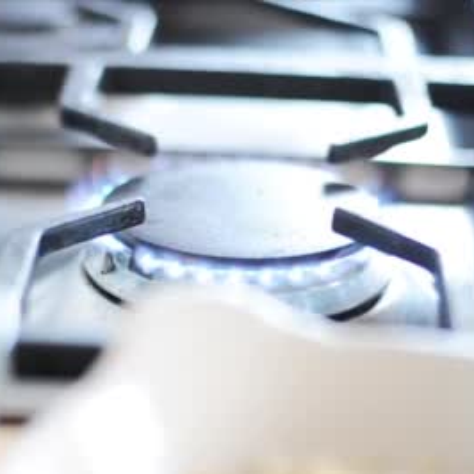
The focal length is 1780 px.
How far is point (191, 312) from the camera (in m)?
0.447
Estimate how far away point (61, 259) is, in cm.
60.2
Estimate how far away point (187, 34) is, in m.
0.818
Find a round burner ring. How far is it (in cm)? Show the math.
Location: (241, 236)
Edges: (98, 239), (384, 261)
Size in pixels = √((384 − 98)² + (261 − 239)²) = 287 px
Actual size ≈ 9.6 cm
Depth = focal length × actual size / size in pixels = 1780 × 9.6 / 287 = 59.5 cm
